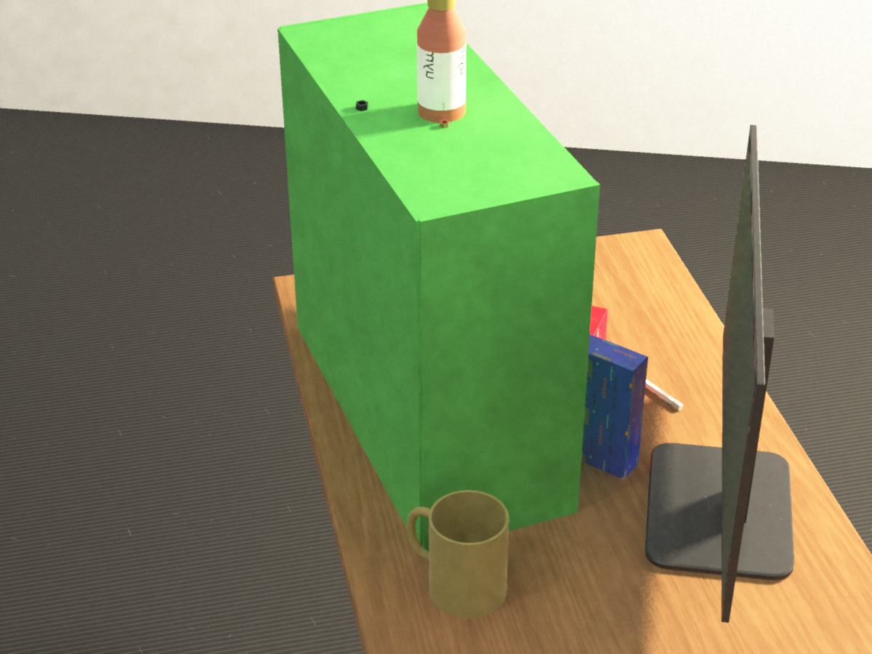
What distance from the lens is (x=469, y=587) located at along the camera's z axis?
1.694 m

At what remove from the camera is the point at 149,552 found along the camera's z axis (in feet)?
10.120

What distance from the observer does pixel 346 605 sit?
2.966 meters

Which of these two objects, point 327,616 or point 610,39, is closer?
point 327,616

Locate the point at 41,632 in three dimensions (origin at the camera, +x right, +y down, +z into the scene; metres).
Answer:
(-0.738, 0.572, 2.912)

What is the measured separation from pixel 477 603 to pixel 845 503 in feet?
5.536

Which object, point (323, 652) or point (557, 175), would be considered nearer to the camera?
point (557, 175)

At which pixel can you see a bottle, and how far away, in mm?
[441, 63], 1667 mm

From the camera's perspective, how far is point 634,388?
183.1 centimetres

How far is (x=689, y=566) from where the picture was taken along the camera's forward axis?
1775 mm

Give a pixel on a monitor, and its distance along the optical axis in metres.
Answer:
[698,468], 1.912 metres

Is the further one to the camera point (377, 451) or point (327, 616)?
point (327, 616)

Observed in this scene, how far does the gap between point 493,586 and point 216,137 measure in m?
2.966

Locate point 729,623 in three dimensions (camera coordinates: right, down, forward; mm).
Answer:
(323, 327, 1715)

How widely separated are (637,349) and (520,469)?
410 mm

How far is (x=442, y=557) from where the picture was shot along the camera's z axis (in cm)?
168.2

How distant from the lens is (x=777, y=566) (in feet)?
5.817

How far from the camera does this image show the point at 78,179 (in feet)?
14.038

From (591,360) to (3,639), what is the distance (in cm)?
154.4
